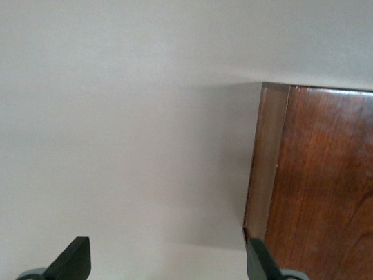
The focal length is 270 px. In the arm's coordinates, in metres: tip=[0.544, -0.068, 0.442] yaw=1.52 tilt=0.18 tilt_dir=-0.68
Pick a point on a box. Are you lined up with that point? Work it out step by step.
Box: at (327, 189)
Where the gripper would land: (201, 132)
Offset right in the image: about 0.191 m
Offset up in the image: about -0.047 m
Image right, in the arm's axes = (cos(yaw), sin(yaw)) = (cos(1.52), sin(1.52)) = (0.051, 0.999)
Image up, in the arm's axes = (-sin(yaw), cos(yaw)) = (-0.999, 0.051)
Move = offset right * image right + offset up * image up = 0.191 * (0.051, 0.999) + (-0.047) * (-0.999, 0.051) = (0.057, 0.188) m
Target = tip + move = (0.544, -0.068) + (0.057, 0.188) = (0.601, 0.120) m
Length of the move = sqrt(0.057^2 + 0.188^2) = 0.196 m
Lined up (within 0.02 m)? 0.196 >= 0.02, so no
